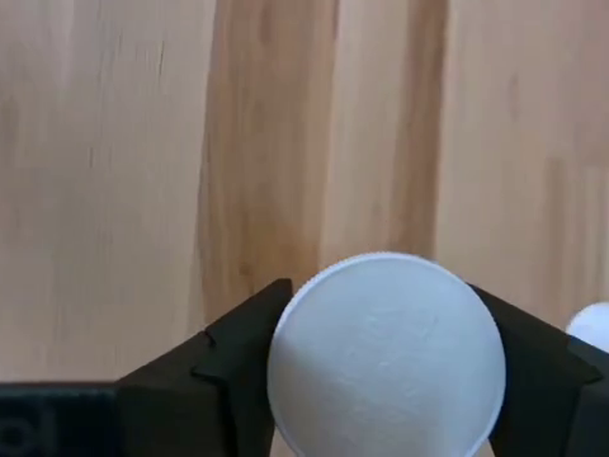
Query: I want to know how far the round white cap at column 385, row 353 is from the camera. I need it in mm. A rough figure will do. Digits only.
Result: 77
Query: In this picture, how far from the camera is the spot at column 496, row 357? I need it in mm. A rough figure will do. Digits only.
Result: 76
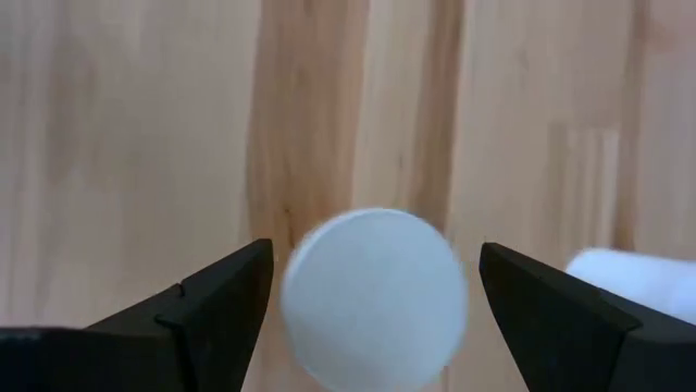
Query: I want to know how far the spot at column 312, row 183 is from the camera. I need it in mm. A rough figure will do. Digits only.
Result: 145
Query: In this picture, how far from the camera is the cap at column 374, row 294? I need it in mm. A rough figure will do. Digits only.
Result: 81
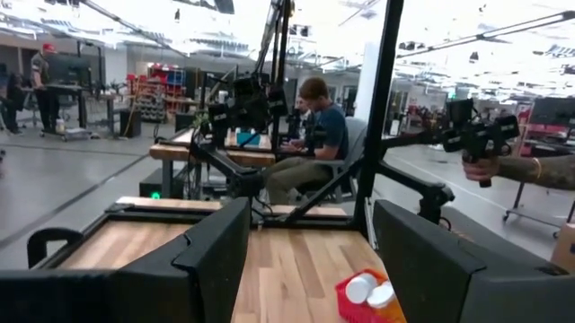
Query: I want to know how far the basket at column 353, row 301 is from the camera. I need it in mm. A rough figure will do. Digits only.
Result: 481
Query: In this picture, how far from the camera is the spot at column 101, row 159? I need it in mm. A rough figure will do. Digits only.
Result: 4465
